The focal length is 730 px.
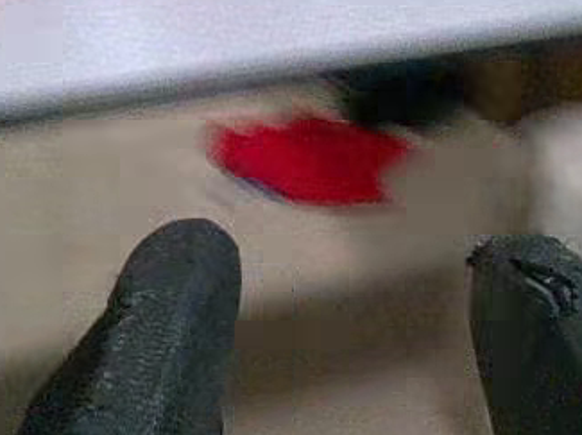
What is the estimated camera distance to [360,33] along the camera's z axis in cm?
43.6

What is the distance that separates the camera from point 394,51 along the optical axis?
42.2cm

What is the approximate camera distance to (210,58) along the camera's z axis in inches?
16.14

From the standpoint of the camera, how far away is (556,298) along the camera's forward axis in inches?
2.95

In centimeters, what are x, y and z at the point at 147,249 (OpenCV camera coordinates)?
(-1.9, 0.4, 9.8)

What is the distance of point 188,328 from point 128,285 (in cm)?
1.4

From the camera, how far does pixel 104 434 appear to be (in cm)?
6.0

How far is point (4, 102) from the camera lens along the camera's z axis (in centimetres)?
37.9

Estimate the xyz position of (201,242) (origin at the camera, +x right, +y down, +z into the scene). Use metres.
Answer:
(-0.011, 0.003, 0.090)

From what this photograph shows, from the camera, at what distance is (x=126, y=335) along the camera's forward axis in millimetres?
69

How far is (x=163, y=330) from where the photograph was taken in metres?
0.069

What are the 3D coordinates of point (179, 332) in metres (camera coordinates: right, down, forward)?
(-0.011, 0.011, 0.069)

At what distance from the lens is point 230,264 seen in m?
0.089
